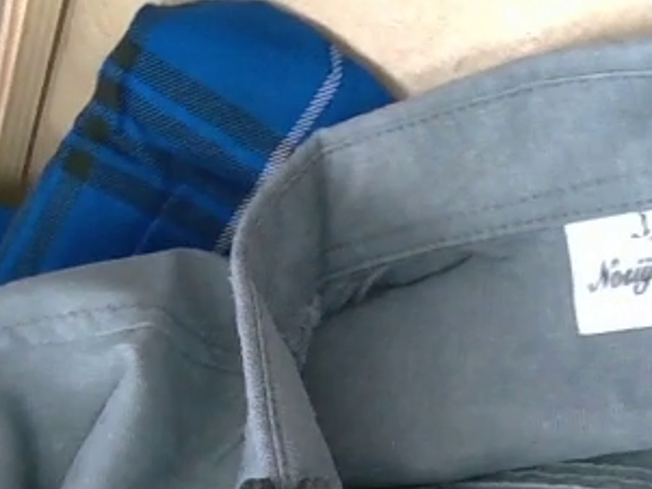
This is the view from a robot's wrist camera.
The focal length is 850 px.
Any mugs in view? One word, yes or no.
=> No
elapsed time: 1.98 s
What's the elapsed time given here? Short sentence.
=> The elapsed time is 1.98 s.
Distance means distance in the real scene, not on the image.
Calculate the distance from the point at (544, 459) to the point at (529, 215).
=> ~2 inches
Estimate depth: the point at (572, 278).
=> ~7 inches
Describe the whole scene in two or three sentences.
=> Grey fabric with stitched edges fills most of the frame, with a folded strip standing up near the middle and a white label with dark script cut off at the right edge. Behind it at the upper left is a bright blue cloth with dark checks and a pale stripe. Both rest on a light tan surface, with a wooden edge at the far left.
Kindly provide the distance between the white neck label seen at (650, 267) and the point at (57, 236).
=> ~6 inches
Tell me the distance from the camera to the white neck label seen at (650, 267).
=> ~6 inches
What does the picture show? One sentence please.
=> A close-up of a grey garment with stitched seams and a white label, lying next to a blue checked fabric on a pale wood-coloured surface.
